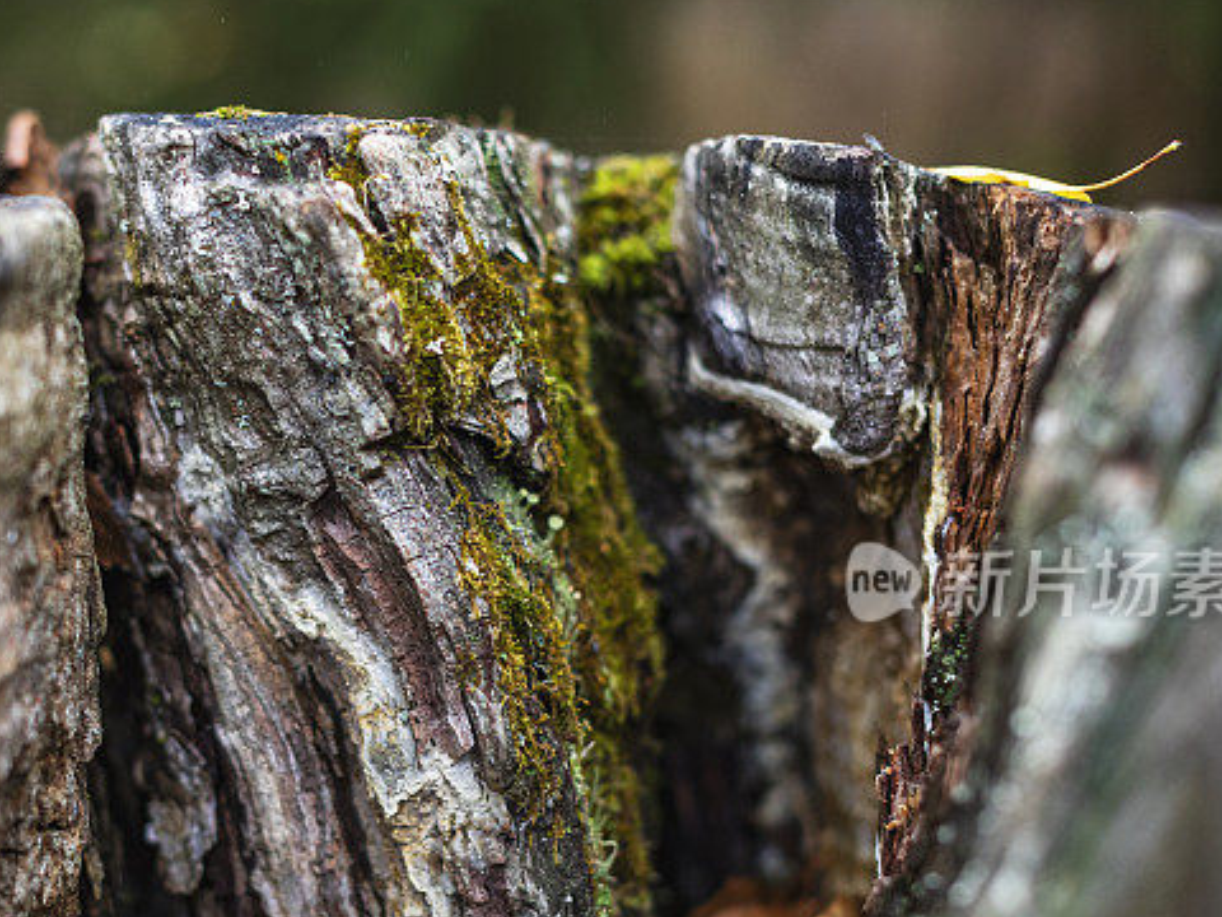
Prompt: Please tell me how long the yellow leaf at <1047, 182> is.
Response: 0.039 m

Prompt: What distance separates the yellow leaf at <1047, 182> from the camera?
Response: 0.262 m

